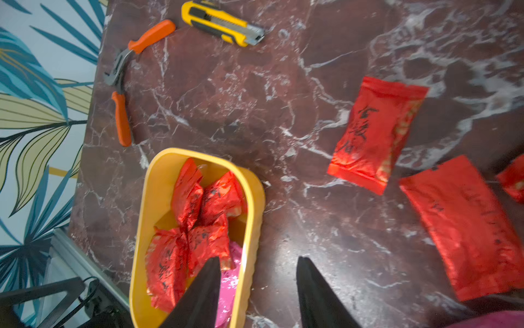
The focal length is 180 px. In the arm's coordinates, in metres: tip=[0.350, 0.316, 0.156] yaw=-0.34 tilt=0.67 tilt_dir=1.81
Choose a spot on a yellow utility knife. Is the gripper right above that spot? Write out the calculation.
Yellow utility knife: at (221, 23)
Going straight down, the gripper lands at: (304, 215)
Offset right in the picture ≈ -0.109 m
Offset up in the picture ≈ 0.247 m
Picture right, in the arm's axes = (cos(yaw), sin(yaw)) = (cos(-0.34), sin(-0.34)) = (0.943, -0.333)
Picture up, in the arm's axes = (-sin(yaw), cos(yaw)) = (0.333, 0.943)
Move = offset right · picture right + offset up · picture up = -0.109 · (0.943, -0.333) + 0.247 · (0.333, 0.943) = (-0.021, 0.269) m
Goal = tip + move = (0.350, 0.316) + (-0.021, 0.269) = (0.329, 0.585) m
Length of the move = √((-0.021)² + 0.269²) = 0.270 m
Lined up (within 0.02 m)? 0.270 ≥ 0.02, so no
